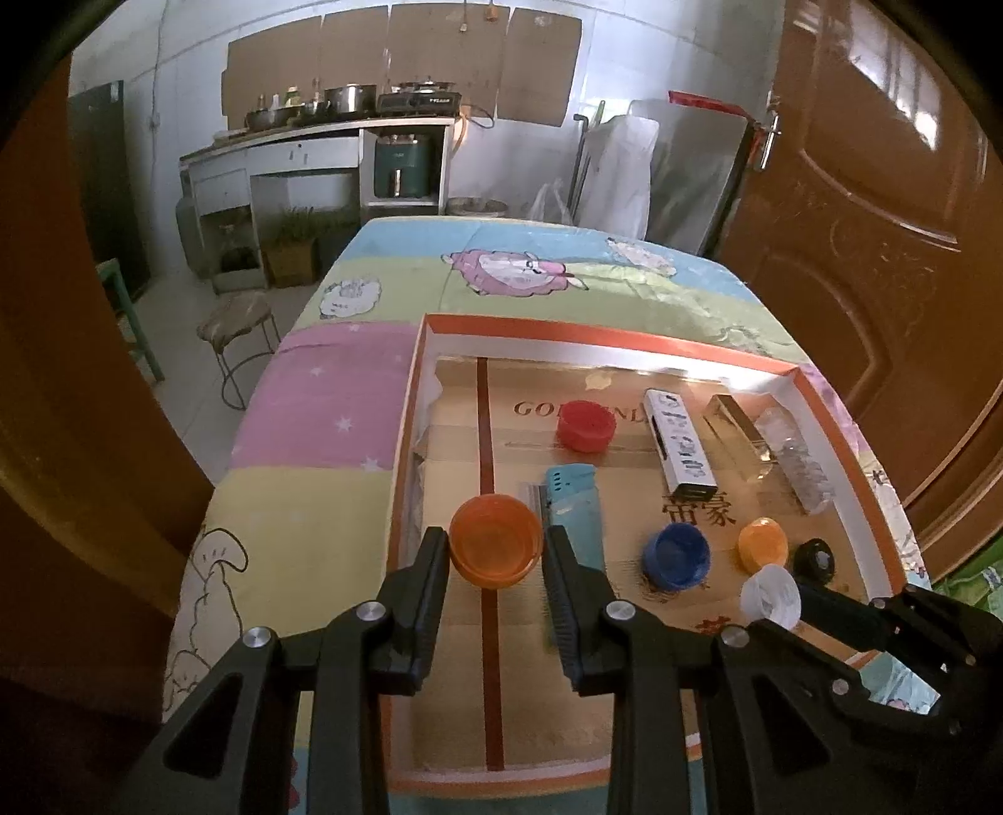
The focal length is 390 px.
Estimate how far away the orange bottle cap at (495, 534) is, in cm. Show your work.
Physical size ≈ 3.1 cm
Opposite edges: (495, 494), (495, 588)
Apparent size = 588 − 494 = 94 px
Depth = focal length × physical size / apparent size = 390 × 3.1 / 94 = 12.9 cm
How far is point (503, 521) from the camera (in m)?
0.121
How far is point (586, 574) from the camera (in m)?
0.094
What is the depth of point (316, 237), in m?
1.410
